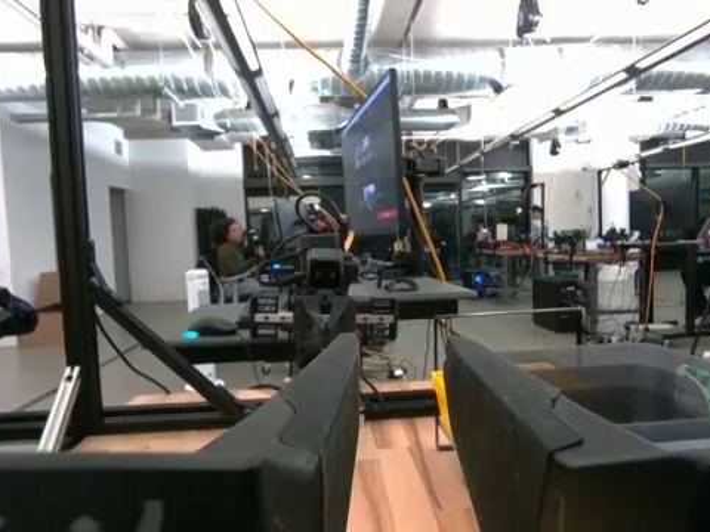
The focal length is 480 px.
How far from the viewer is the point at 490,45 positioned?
12.907 ft

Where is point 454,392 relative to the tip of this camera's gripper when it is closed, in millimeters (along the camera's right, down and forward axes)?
(8, 6, -14)

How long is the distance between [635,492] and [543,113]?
5.126 m

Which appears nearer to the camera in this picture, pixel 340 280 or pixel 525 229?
pixel 340 280

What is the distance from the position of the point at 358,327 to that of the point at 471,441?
0.540m

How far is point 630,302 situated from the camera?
3887 mm

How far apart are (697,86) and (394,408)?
4.742 metres

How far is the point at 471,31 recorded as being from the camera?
372.6 cm

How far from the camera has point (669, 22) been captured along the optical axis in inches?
141.33

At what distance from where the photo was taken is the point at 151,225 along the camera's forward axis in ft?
16.329

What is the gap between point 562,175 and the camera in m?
4.799

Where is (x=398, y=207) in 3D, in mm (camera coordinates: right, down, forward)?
(100, -133, 1088)

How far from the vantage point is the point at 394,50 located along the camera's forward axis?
390.7cm

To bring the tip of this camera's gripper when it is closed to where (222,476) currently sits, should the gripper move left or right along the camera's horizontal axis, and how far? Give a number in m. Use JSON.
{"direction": "left", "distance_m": 0.022}

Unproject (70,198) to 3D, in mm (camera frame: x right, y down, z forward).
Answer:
(-405, -96, 683)

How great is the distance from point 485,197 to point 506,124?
76.4 centimetres

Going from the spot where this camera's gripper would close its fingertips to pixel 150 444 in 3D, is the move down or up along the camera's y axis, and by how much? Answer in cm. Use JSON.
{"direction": "down", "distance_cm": 23.2}

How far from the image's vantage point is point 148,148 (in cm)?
498.6

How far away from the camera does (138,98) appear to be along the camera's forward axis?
13.176ft

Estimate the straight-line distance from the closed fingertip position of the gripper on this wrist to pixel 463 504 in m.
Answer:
0.467

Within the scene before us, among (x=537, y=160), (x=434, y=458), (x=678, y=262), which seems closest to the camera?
(x=434, y=458)

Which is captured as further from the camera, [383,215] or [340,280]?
[383,215]

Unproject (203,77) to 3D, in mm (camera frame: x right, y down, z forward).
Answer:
(-1169, -1457, 3702)

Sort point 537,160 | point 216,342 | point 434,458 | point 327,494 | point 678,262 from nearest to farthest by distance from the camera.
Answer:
point 327,494, point 434,458, point 216,342, point 678,262, point 537,160

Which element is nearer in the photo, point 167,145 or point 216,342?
point 216,342

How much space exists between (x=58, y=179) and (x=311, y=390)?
2.447ft

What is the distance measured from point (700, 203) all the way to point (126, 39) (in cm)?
494.2
